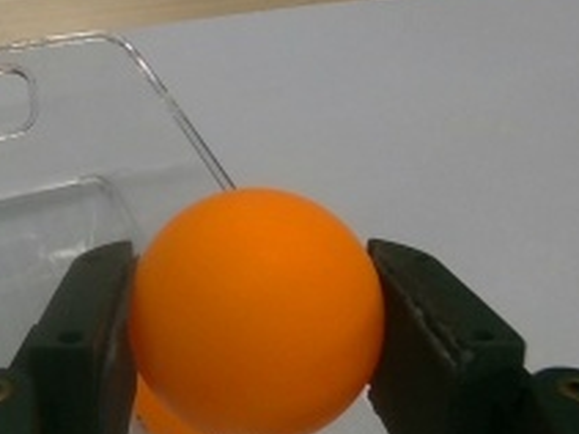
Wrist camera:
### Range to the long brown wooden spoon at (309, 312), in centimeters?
I can't tell, because I don't see any long brown wooden spoon.

